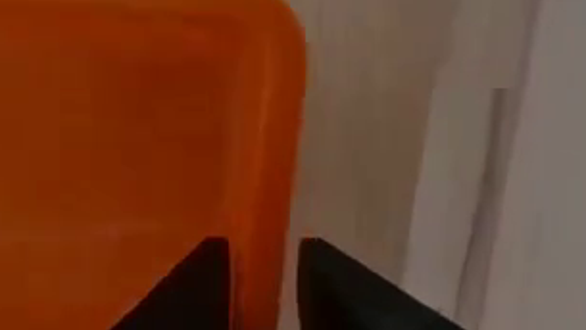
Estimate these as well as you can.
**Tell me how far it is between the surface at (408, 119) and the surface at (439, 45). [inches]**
1.3

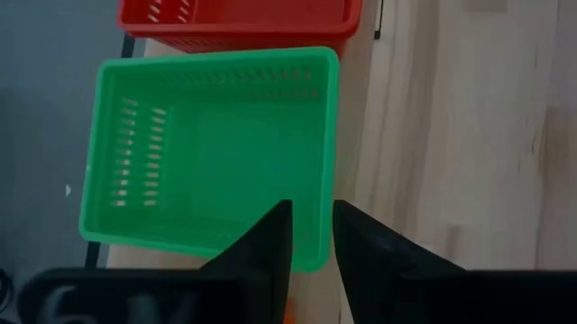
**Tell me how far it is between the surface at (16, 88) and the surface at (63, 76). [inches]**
12.4

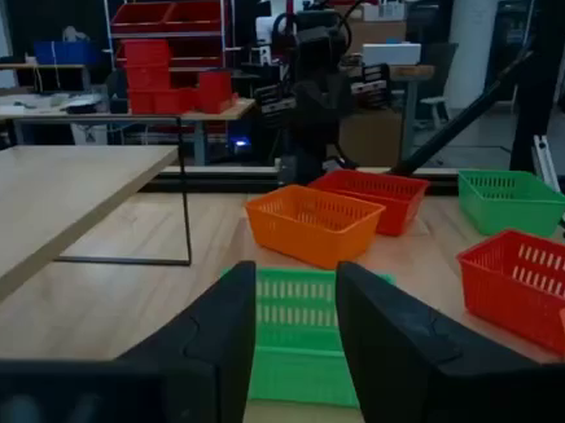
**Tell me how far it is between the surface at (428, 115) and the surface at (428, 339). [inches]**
174.7

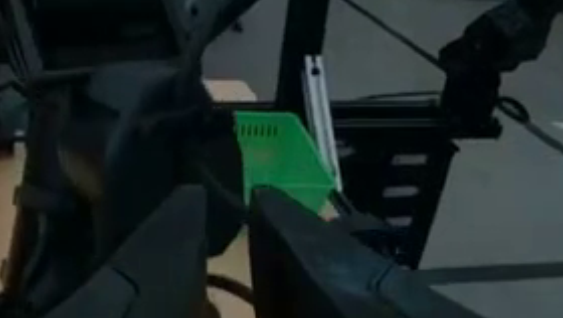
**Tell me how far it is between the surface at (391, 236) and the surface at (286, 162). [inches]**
5.4

